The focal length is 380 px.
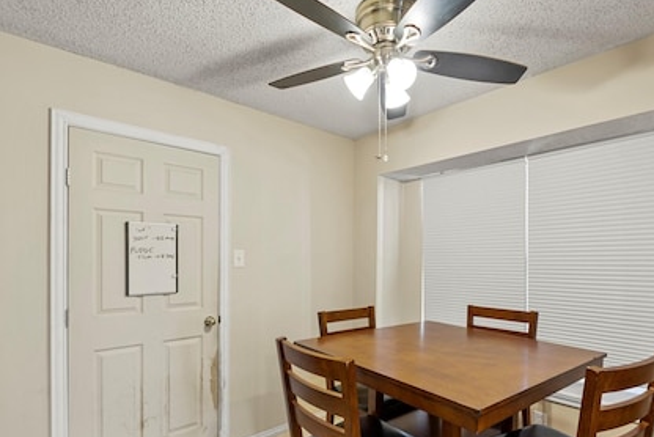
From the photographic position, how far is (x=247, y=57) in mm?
2168

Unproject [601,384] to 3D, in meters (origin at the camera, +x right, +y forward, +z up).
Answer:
(0.78, 1.00, -0.47)

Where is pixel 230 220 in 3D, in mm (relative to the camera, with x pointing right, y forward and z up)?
(-647, 2686, -31)

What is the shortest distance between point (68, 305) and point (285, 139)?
1.77m

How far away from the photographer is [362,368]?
56.0 inches

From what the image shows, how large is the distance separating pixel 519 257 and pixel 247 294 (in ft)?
6.29

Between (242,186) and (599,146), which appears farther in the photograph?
(242,186)

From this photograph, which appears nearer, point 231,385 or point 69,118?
point 69,118

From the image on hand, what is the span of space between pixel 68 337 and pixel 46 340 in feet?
0.30

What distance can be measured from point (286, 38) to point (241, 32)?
8.4 inches

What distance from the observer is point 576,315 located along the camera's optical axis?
2226 mm

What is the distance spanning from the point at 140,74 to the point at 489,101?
2.13m

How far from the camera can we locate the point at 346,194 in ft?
11.3

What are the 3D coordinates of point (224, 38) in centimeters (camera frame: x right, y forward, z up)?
(-49, 200, 87)

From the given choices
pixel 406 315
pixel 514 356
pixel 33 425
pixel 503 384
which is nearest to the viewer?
pixel 503 384

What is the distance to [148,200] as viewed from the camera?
2362 mm

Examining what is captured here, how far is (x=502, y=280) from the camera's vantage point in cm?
263

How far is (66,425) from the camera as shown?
78.6 inches

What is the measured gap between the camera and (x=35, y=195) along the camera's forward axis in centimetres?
202

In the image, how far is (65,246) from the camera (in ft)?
6.79

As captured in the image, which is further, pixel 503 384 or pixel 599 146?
pixel 599 146

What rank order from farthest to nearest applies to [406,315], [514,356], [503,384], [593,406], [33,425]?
[406,315], [33,425], [514,356], [503,384], [593,406]

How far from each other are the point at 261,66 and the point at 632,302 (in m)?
2.46
